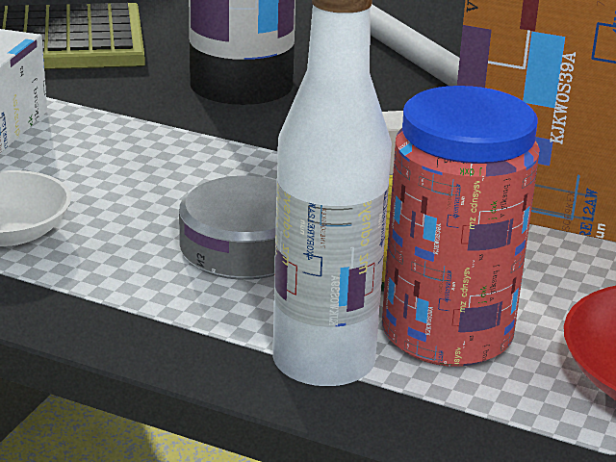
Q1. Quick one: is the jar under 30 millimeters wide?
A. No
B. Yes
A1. A

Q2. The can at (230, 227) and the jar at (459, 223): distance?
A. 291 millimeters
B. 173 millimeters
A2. B

